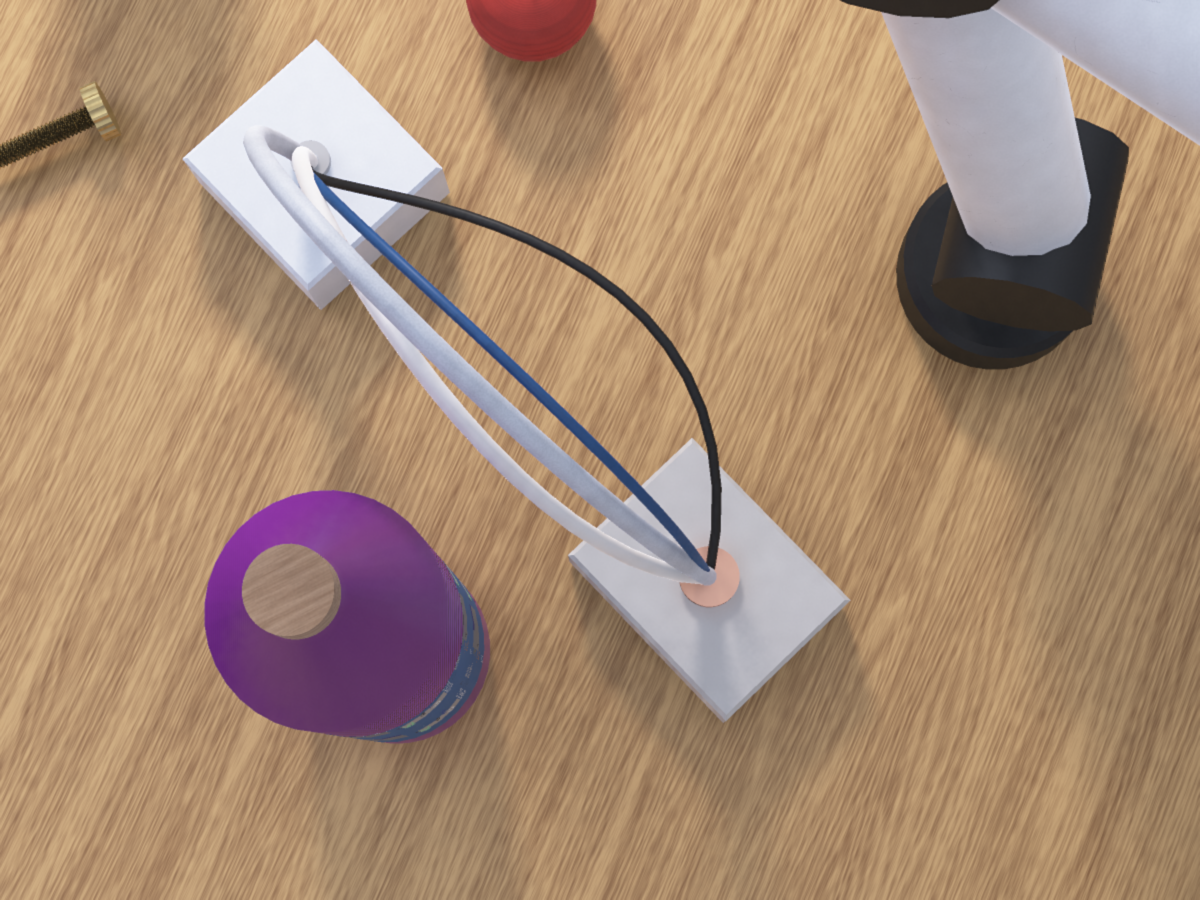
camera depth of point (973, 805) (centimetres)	93
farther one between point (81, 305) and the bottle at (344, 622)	point (81, 305)
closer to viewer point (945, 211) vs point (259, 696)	point (259, 696)
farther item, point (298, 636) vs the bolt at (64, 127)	bolt at (64, 127)
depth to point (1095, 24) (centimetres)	57
